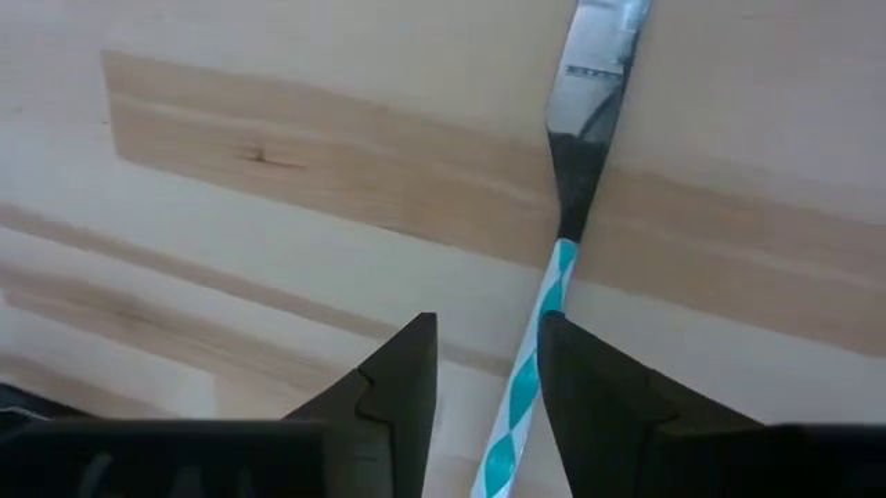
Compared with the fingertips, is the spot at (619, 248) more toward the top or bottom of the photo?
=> Top.
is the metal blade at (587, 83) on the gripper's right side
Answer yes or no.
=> Yes.
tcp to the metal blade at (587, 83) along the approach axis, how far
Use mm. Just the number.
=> 34
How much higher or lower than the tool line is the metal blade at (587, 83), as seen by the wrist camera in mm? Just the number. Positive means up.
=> 55
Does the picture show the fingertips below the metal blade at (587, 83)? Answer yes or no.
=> Yes.
